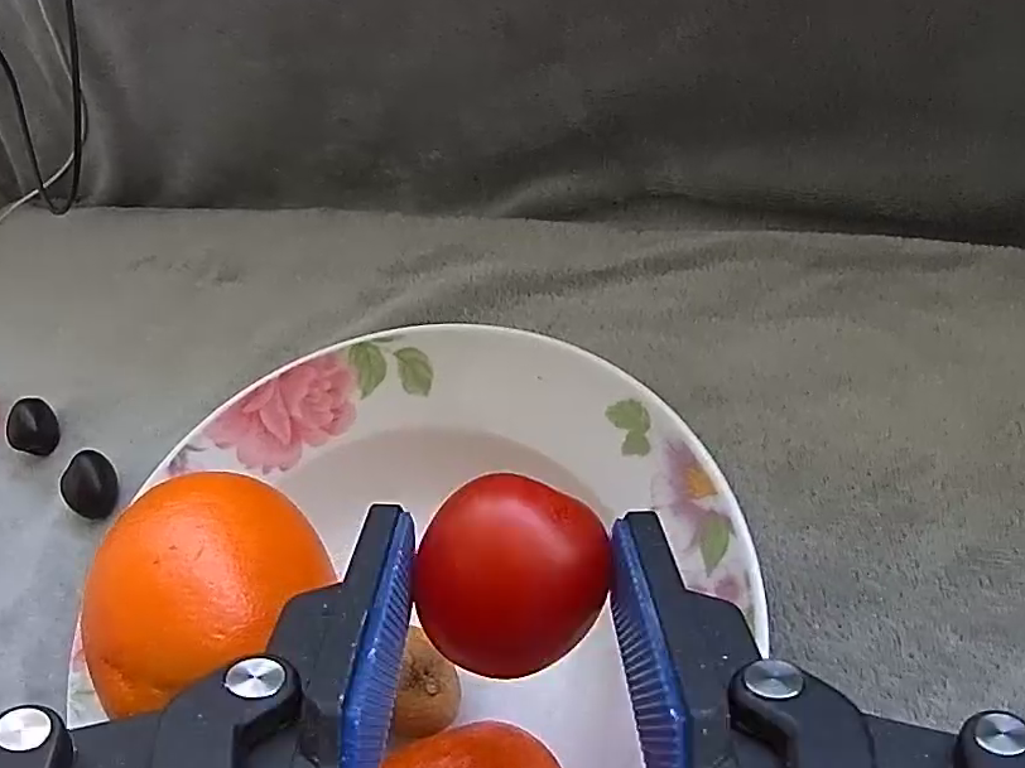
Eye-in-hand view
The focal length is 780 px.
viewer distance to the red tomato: 110 mm.
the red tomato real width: 30 mm.
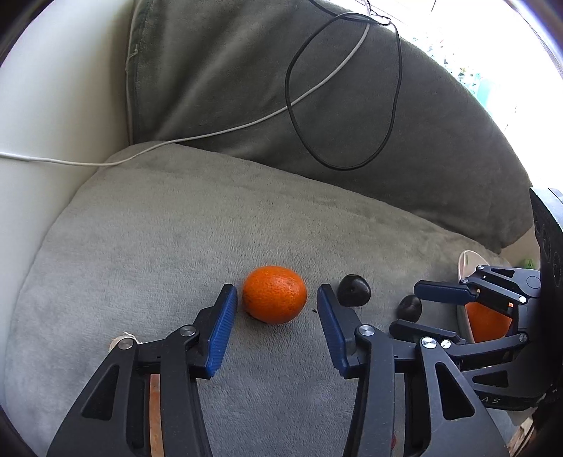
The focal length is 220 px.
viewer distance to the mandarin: 108 mm.
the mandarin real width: 36 mm.
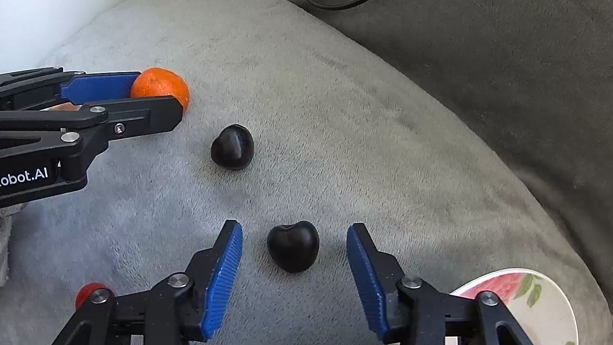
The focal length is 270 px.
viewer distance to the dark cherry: 112 mm.
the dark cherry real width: 22 mm.
